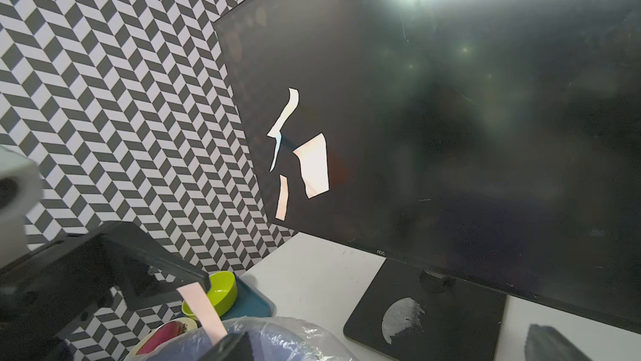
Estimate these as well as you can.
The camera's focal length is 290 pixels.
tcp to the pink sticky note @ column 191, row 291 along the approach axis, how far approximately 8.2cm
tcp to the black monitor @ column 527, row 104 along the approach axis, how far approximately 16.3cm
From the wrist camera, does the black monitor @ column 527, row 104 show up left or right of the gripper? right
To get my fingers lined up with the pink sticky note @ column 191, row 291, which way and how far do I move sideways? 12.3cm left
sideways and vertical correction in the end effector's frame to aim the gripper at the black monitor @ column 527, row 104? 12.7cm right and 3.1cm up
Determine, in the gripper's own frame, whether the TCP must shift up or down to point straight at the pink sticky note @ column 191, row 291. down
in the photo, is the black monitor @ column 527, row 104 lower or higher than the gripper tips higher
